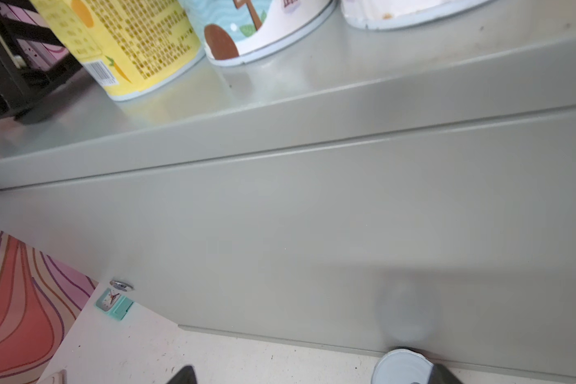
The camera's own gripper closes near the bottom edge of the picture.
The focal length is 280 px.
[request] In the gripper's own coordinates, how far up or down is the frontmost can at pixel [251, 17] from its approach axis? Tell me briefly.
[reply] Move the gripper 108 mm up.
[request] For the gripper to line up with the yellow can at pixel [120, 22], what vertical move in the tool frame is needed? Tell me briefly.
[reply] Go 109 mm up.
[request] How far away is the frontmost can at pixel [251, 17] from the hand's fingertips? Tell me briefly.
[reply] approx 137 mm
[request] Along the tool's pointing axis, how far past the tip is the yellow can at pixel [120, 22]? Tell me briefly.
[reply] It's 95 mm.
